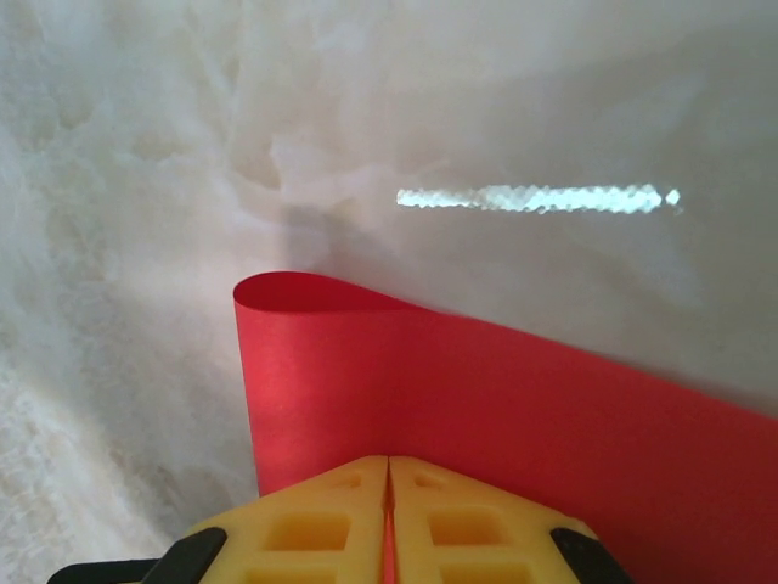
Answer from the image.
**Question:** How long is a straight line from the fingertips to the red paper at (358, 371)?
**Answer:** Approximately 2.4 centimeters.

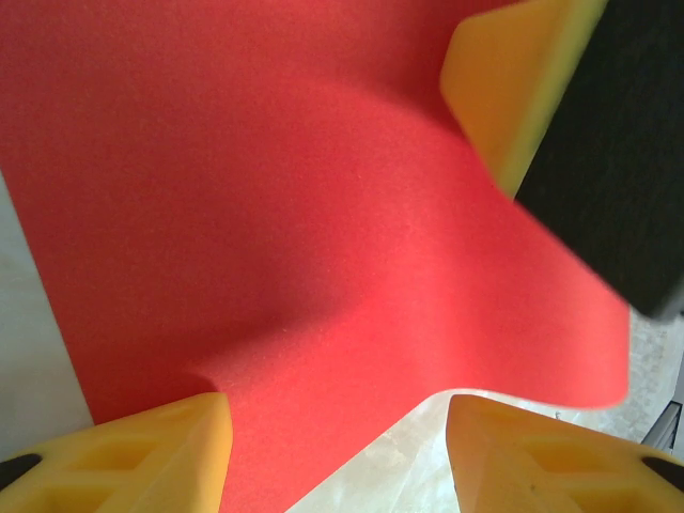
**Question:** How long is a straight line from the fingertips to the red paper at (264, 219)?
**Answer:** Approximately 4.7 centimeters.

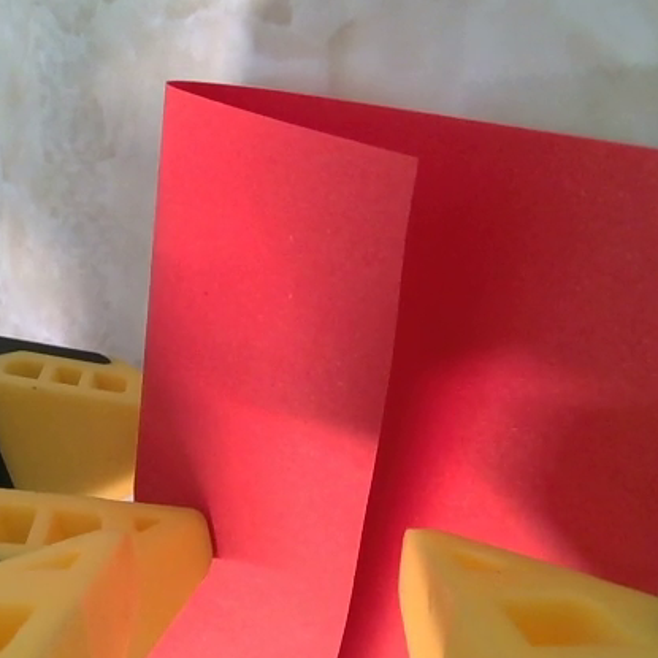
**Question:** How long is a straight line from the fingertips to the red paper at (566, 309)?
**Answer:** Approximately 5.6 centimeters.

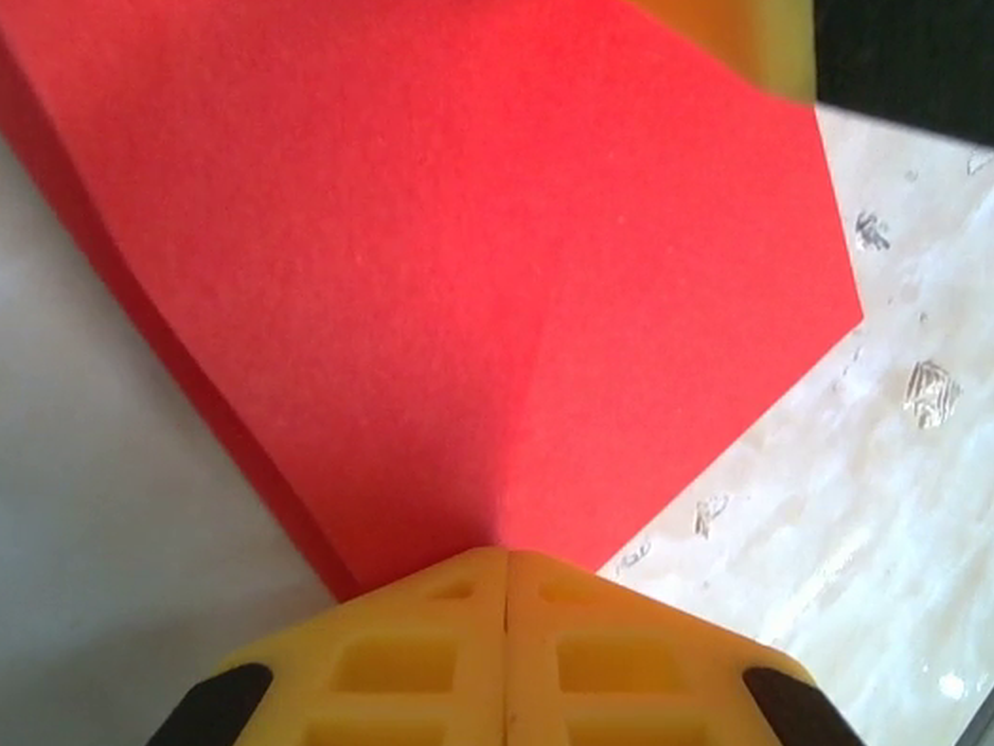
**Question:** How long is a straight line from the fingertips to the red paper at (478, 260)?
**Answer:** Approximately 4.2 centimeters.

